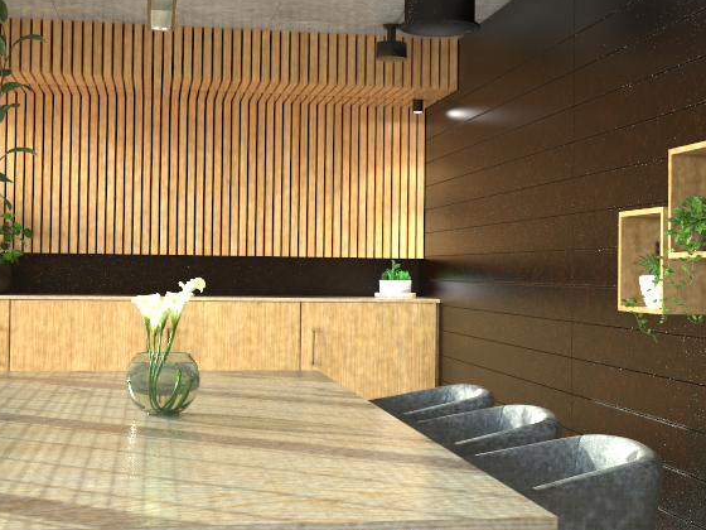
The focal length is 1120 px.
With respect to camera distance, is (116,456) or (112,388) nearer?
(116,456)

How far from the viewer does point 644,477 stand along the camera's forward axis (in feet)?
11.6

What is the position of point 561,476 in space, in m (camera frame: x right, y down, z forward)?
(0.75, 0.76, 4.06)

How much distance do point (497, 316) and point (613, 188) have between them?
2.26 meters

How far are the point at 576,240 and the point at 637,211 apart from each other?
1.42 metres

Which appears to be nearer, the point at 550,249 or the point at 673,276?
the point at 673,276

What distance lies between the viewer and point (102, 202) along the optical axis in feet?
33.1

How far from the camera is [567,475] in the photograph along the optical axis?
4.06m

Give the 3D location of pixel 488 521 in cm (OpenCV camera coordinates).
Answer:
(32, 60, 265)

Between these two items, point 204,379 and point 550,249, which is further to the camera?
point 550,249

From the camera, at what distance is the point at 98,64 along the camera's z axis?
353 inches

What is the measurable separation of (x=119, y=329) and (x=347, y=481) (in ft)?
22.0

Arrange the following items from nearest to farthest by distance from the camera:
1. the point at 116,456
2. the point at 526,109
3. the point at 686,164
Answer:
1. the point at 116,456
2. the point at 686,164
3. the point at 526,109

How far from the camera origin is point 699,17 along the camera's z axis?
5.30 m

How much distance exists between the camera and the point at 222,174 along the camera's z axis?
1047 centimetres

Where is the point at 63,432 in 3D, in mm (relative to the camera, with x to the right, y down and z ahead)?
(-1018, 587, 3933)

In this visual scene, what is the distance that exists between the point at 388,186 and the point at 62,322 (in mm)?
3250

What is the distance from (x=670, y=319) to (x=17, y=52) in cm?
572

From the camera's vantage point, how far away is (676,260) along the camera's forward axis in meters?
4.82

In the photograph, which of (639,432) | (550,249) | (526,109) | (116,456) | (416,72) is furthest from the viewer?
(416,72)

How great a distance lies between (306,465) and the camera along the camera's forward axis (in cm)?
334

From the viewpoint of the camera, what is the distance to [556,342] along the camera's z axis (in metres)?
7.12

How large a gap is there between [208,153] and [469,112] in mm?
2547
